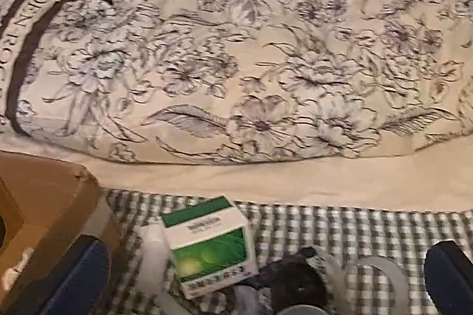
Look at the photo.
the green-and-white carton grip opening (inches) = 4
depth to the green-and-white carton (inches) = 15
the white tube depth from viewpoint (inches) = 17
